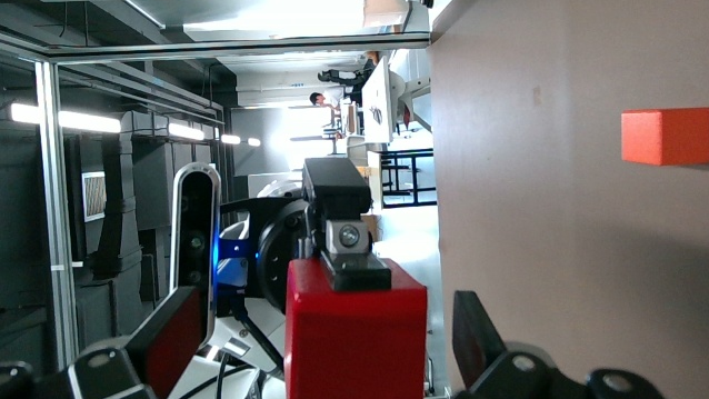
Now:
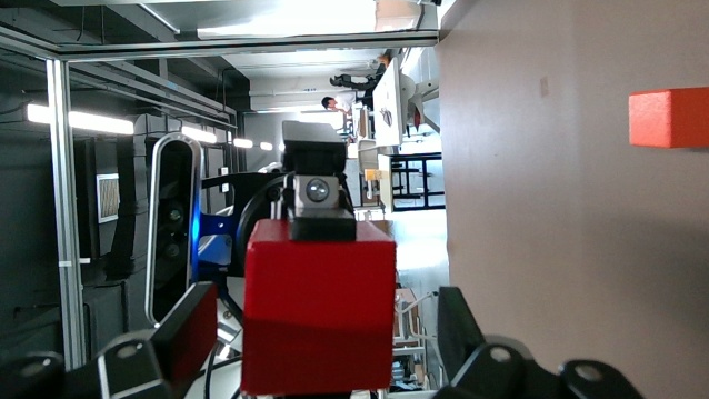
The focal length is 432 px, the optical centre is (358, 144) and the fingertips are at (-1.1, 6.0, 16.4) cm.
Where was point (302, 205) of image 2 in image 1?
[336, 251]
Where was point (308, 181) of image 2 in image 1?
[340, 228]
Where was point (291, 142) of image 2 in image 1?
[320, 188]
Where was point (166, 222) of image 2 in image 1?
[187, 250]
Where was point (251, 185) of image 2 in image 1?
[267, 210]
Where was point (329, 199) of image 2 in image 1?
[360, 244]
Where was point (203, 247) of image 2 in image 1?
[220, 269]
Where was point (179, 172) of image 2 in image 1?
[199, 202]
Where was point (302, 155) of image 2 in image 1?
[331, 199]
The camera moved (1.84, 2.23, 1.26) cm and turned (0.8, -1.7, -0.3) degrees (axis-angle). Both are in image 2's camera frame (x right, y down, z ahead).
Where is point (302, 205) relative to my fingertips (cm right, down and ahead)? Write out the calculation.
Match in image 1: (336, 251)
Lens distortion: small
Corrected for the turn = (336, 251) rotated by (-0.8, 1.7, 0.3) degrees = (348, 257)
Disparity in y = 257 - 205 = 52 px
Pixels from centre = 257 - 144 = 113 px
Depth = (focal length * move down - pixels from centre * move ahead) / disparity = (432 * 2.23 - 113 * 1.26) / 52 = (963.36 - 142.38) / 52 = 820.98 / 52 = 15.8 cm
Right of the camera = (x - centre x) * depth / focal length = (302 - 358) * 15.8 / 432 = -2.0 cm
Down from the camera = (y - centre y) * depth / focal length = (205 - 144) * 15.8 / 432 = 2.2 cm
From the fingertips = (right, down, depth) - fingertips = (-2.0, 2.2, 15.8) - (-1.1, 6.0, 16.4) = (-0.9, -3.8, -0.6) cm
Would the fingertips close on that exact spot? no
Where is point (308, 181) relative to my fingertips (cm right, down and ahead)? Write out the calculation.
Match in image 1: (340, 228)
Lens distortion: small
Corrected for the turn = (340, 228) rotated by (-0.8, 1.7, 0.3) degrees = (352, 234)
Disparity in y = 234 - 181 = 53 px
Pixels from centre = 234 - 144 = 90 px
Depth = (focal length * move down - pixels from centre * move ahead) / disparity = (432 * 2.23 - 90 * 1.26) / 53 = (963.36 - 113.4) / 53 = 849.96 / 53 = 16.0 cm
Right of the camera = (x - centre x) * depth / focal length = (308 - 358) * 16.0 / 432 = -1.9 cm
Down from the camera = (y - centre y) * depth / focal length = (181 - 144) * 16.0 / 432 = 1.4 cm
From the fingertips = (right, down, depth) - fingertips = (-1.9, 1.4, 16.0) - (-1.1, 6.0, 16.4) = (-0.8, -4.6, -0.4) cm
Would the fingertips close on that exact spot? no
